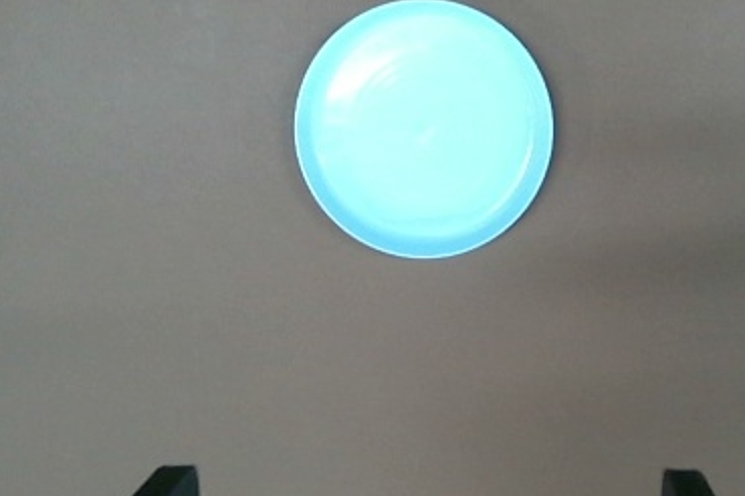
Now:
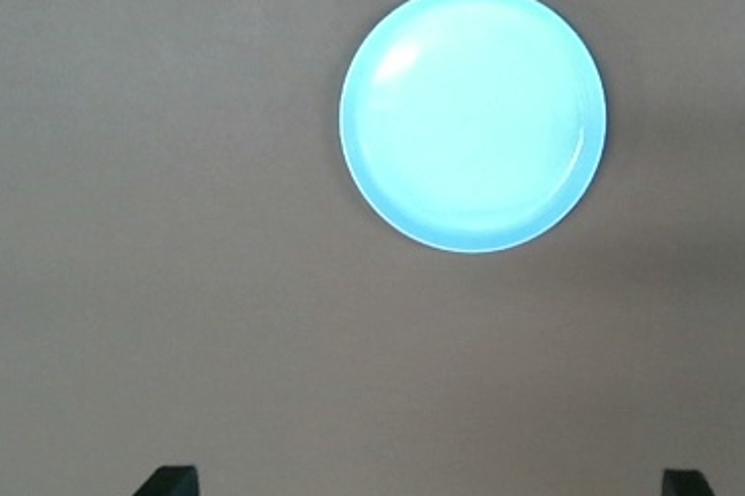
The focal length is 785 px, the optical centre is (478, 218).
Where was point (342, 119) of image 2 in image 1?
[297, 136]
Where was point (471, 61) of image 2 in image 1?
[419, 72]
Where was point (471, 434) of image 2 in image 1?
[443, 437]
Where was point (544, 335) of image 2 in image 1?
[508, 336]
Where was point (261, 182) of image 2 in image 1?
[224, 201]
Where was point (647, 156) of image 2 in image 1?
[597, 155]
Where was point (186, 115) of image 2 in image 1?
[149, 140]
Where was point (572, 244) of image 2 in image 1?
[529, 245]
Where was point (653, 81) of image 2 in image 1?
[597, 82]
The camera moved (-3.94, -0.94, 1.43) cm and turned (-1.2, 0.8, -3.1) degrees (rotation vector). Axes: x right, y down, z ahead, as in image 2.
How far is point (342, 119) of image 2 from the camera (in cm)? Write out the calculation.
Match in image 1: (297, 136)
Lens distortion: small
With the camera's turn undone = (297, 136) rotated by (1.2, -0.8, 3.1) degrees = (290, 109)
Shift in x = 290 - 342 = -52 px
Pixels from centre = 290 - 478 = -188 px
Depth = (focal length · move right - pixels from centre · move ahead) / shift = (785 · (-3.94) - (-188) · 1.43) / (-52) = (-3092.9 - (-268.84)) / (-52) = -2824.06 / (-52) = 54.3 cm
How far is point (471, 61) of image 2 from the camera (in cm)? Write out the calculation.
Match in image 1: (419, 72)
Lens distortion: small
With the camera's turn undone = (419, 72) rotated by (1.2, -0.8, 3.1) degrees = (416, 51)
Shift in x = 416 - 471 = -55 px
Pixels from centre = 416 - 478 = -62 px
Depth = (focal length · move right - pixels from centre · move ahead) / shift = (785 · (-3.94) - (-62) · 1.43) / (-55) = (-3092.9 - (-88.66)) / (-55) = -3004.24 / (-55) = 54.6 cm
